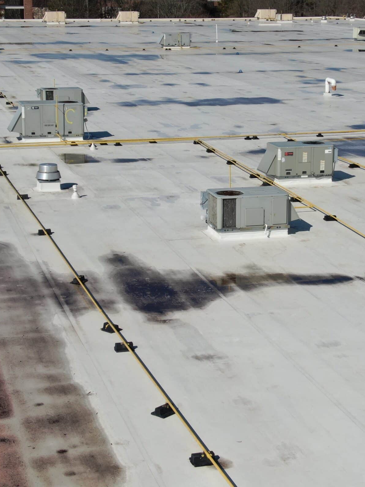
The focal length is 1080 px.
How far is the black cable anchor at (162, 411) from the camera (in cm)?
1598.8
